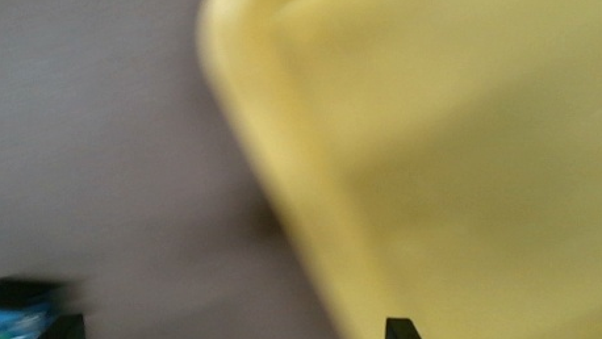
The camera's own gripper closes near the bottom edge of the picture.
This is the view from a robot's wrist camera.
Question: What direction, left or right, puts the gripper in line with the yellow tray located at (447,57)?
Answer: Right.

Question: If the end effector travels 11 cm straight along where it's pointed, does it stop short of the yellow tray? Return a boolean.
Answer: False

Question: Up or down from the gripper's aim in the wrist cam: how far to the yellow tray?
Answer: Up 9 cm.

